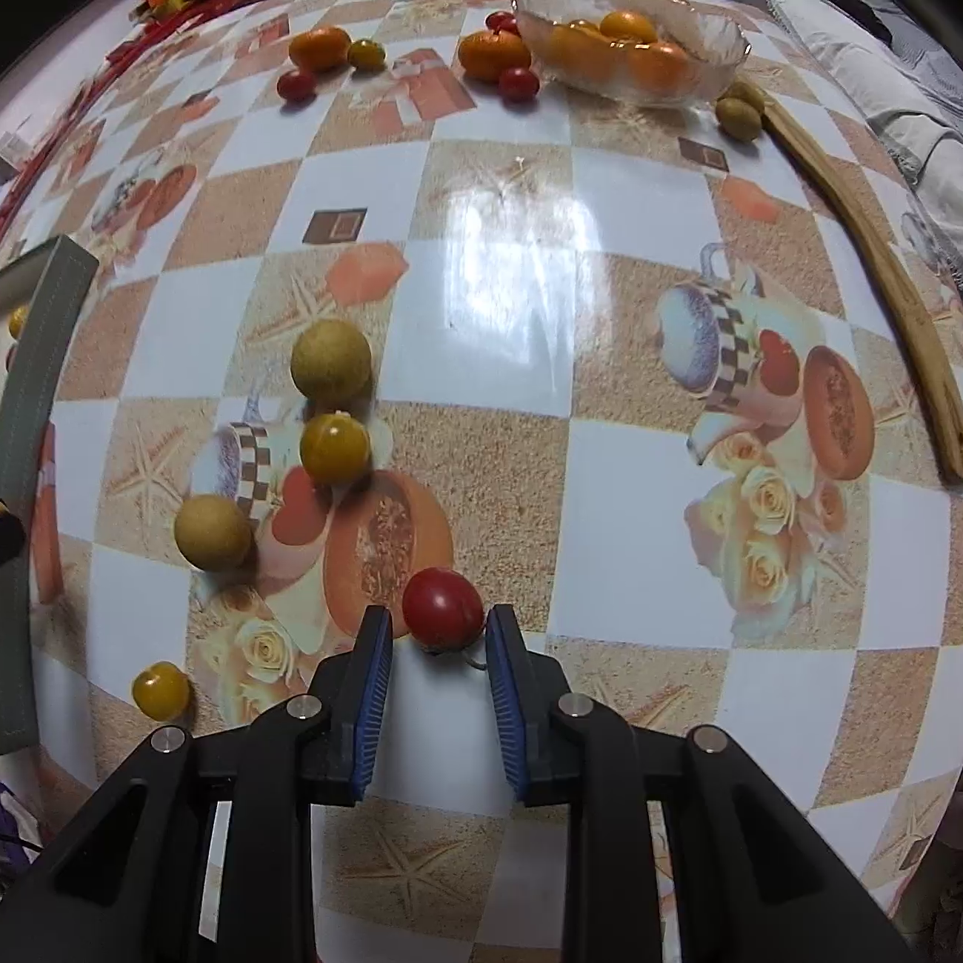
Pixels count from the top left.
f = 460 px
Moving leftward in the image from the yellow fruit @ x=215, y=532, is the gripper heading away from or toward the red cherry tomato @ x=441, y=603?
=> away from
A cursor meant for the red cherry tomato @ x=441, y=603 was placed on the yellow fruit @ x=215, y=532 by mistake. Which direction, as seen in this photo, corrects it: right or left?
=> right
